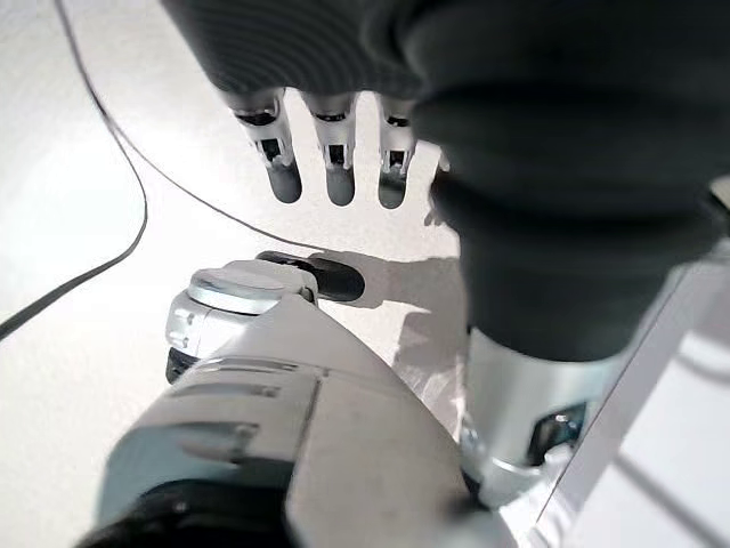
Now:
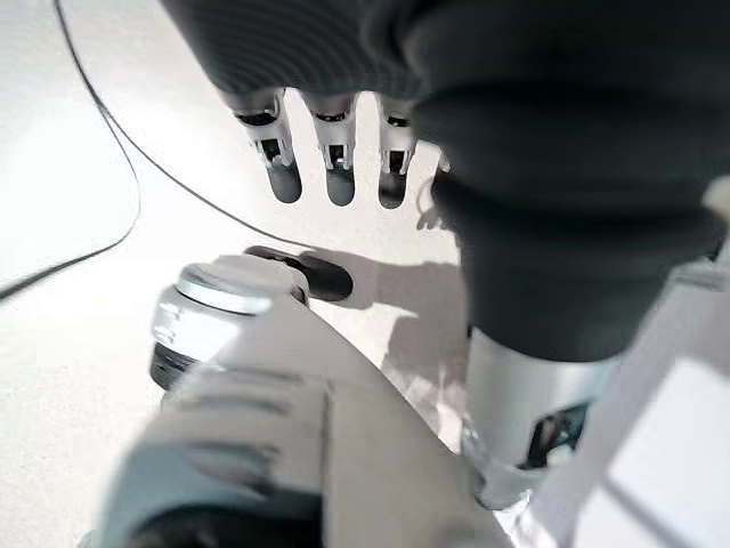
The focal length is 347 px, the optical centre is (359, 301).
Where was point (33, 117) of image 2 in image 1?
[50, 138]
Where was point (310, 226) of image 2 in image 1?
[319, 228]
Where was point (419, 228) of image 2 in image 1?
[427, 226]
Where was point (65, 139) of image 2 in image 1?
[81, 158]
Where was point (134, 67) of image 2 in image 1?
[143, 85]
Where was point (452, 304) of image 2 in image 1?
[463, 298]
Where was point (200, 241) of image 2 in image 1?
[213, 249]
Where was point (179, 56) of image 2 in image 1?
[185, 72]
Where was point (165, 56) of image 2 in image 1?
[173, 72]
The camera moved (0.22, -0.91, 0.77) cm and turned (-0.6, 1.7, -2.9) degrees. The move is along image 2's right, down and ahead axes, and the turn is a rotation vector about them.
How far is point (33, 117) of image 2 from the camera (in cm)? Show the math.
Same point in image 1: (50, 138)
Lens distortion: small
Without the rotation = (50, 138) rotated by (0.6, -1.7, 2.9) degrees = (38, 113)
Disparity in x = 38 - 33 = 5 px, too small to triangulate
Depth by eye ≈ 53.5 cm
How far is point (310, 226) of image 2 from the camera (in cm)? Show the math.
Same point in image 1: (319, 228)
Lens distortion: small
Without the rotation = (319, 228) rotated by (0.6, -1.7, 2.9) degrees = (312, 222)
Disparity in y = 222 - 226 = -4 px, too small to triangulate
Depth by eye ≈ 65.6 cm
